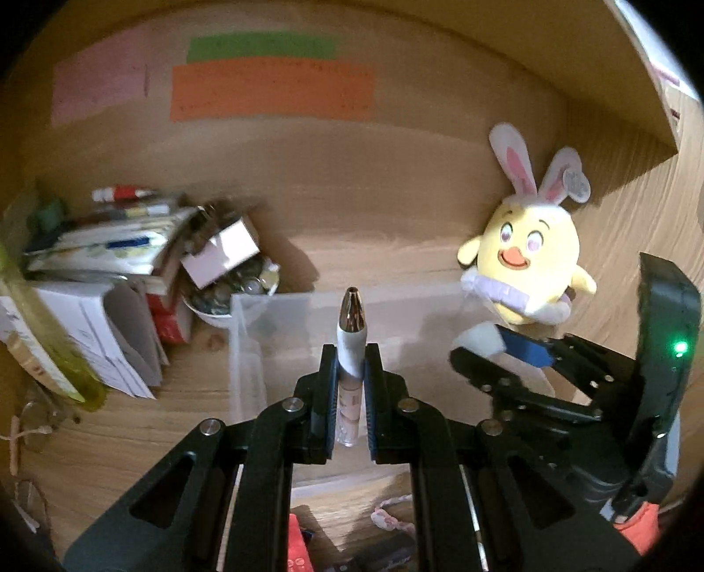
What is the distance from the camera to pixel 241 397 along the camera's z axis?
15.4 centimetres

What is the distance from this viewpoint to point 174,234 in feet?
0.607

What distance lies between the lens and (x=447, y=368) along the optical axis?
0.917ft

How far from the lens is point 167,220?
18.5 cm

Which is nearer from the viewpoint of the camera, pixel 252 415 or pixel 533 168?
pixel 252 415

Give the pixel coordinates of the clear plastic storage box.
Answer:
(247, 348)

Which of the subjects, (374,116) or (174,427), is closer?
(174,427)

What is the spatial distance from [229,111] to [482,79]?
29.6cm

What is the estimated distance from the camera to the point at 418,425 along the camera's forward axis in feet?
0.225

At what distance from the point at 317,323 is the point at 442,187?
0.780 ft

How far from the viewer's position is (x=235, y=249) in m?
0.230

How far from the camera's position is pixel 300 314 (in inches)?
9.58

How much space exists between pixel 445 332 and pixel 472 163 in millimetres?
228

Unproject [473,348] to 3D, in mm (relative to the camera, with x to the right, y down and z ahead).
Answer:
(84, 44, 170)

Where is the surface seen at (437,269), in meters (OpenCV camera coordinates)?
(0.140, -0.025, 0.424)

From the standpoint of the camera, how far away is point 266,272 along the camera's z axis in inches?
10.67

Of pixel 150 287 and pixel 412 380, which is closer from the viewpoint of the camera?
pixel 150 287

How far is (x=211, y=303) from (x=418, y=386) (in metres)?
0.221
